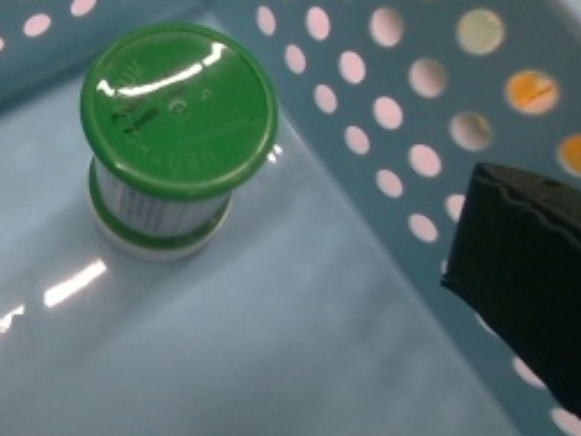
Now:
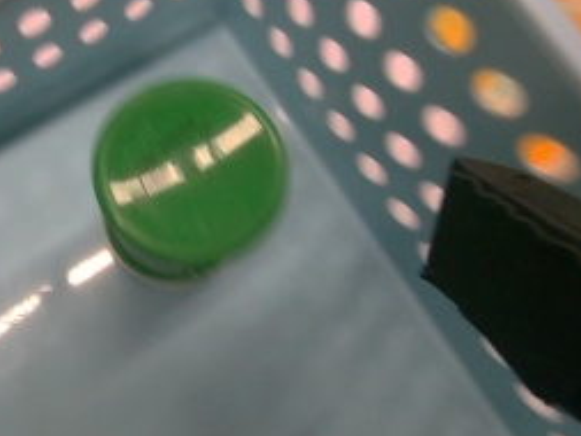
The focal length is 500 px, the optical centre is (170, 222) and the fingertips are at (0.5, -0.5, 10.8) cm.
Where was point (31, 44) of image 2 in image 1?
[21, 10]
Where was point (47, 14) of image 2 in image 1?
out of view
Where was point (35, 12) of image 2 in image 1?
out of view
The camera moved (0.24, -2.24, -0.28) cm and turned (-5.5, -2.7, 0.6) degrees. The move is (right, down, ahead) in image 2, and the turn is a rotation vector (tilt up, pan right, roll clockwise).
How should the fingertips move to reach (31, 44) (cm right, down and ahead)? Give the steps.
Same point in image 1: (21, 10)
Lens distortion: small
Corrected for the turn = (21, 10) rotated by (5.5, 2.7, -0.6) degrees = (37, -44)
Shift in y = -44 − 44 = -88 px
Pixels from centre = -44 − 222 = -266 px
Depth = (focal length × move down − pixels from centre × move ahead) ÷ shift = (500 × (-2.24) − (-266) × (-0.28)) ÷ (-88) = (-1120 − 74.48) ÷ (-88) = -1194.48 ÷ (-88) = 13.6 cm
Right of the camera = (x − centre x) × depth ÷ focal length = (31 − 170) × 13.6 ÷ 500 = -3.8 cm
Down from the camera = (y − centre y) × depth ÷ focal length = (44 − 222) × 13.6 ÷ 500 = -4.8 cm
Offset = (right, down, depth) − fingertips = (-3.8, -4.8, 13.6) − (0.5, -0.5, 10.8) = (-4.3, -4.3, 2.8) cm
Between the fingers? no
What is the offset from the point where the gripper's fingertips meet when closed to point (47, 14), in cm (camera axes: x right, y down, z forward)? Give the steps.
Same point in image 1: out of view, so can't triangulate
Depth by eye ≈ 12.6 cm
Right of the camera = (x − centre x) × depth ÷ focal length = (47 − 170) × 12.6 ÷ 500 = -3.1 cm
Down from the camera = (y − centre y) × depth ÷ focal length = (14 − 222) × 12.6 ÷ 500 = -5.2 cm
Offset = (right, down, depth) − fingertips = (-3.1, -5.2, 12.6) − (0.5, -0.5, 10.8) = (-3.6, -4.7, 1.8) cm
Between the fingers? no
